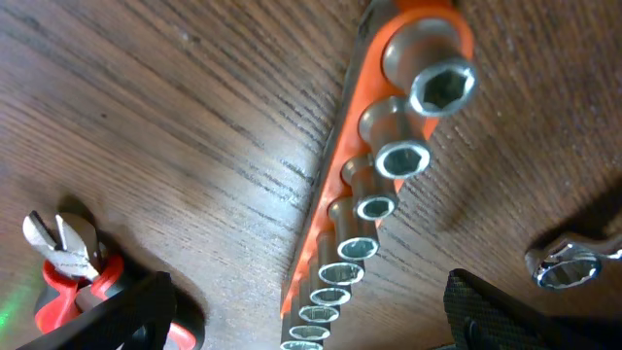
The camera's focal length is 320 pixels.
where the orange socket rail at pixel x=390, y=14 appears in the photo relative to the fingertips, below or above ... above
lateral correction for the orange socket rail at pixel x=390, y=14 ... right
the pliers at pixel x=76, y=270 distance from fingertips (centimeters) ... 8
